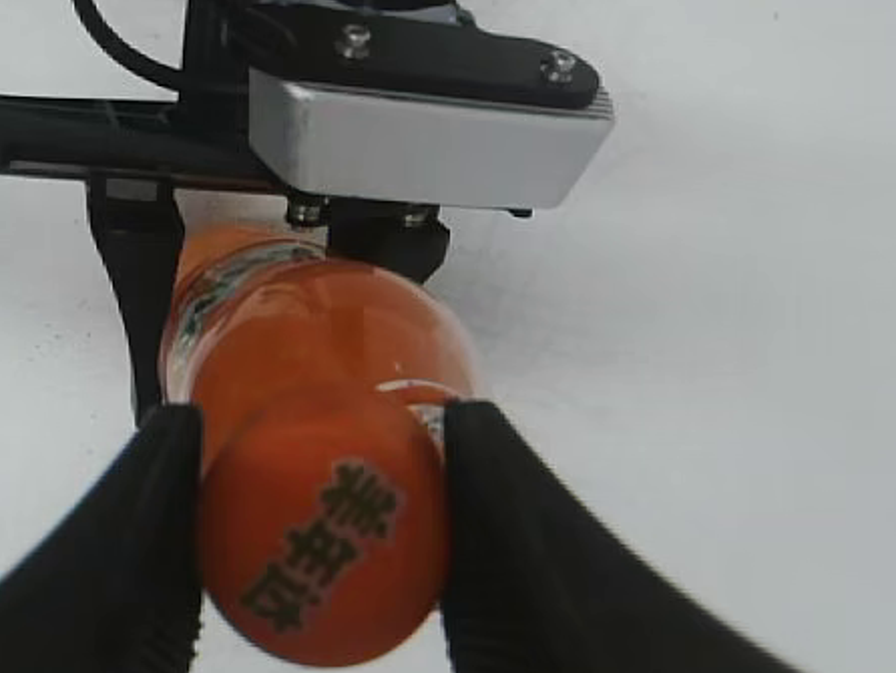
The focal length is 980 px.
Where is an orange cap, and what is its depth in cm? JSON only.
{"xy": [324, 499], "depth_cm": 10.4}
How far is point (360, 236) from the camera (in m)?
0.287
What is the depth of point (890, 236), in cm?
41.5
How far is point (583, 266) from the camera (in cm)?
38.6
